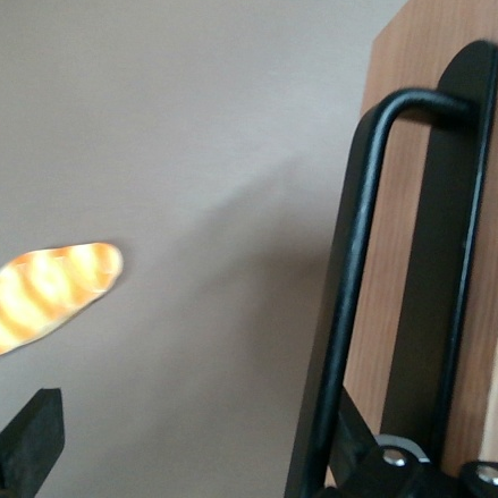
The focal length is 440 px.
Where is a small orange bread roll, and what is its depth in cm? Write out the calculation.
Pixel: (43, 287)
Opposite edges: (12, 260), (57, 327)
Span in pixels = sqrt((57 - 12)^2 + (327 - 260)^2) = 81 px
True span: about 6.3 cm
Depth = focal length * true span / span in pixels = 440 * 6.3 / 81 = 34.2 cm
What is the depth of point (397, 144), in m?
0.183
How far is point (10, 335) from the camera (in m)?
0.334
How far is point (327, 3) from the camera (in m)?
0.408
